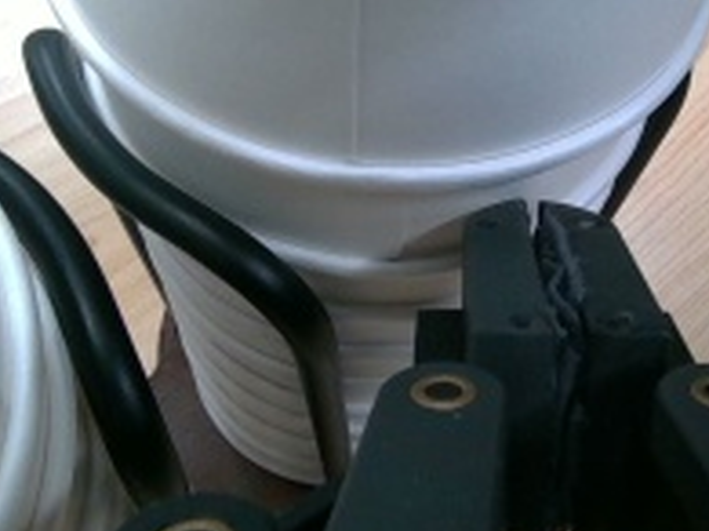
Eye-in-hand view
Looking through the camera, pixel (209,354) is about 0.16 m away.
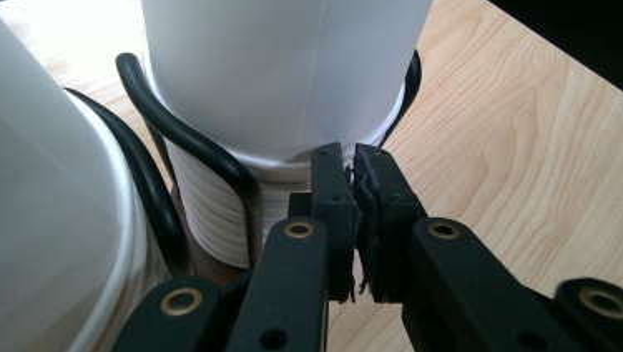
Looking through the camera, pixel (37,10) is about 0.28 m away.
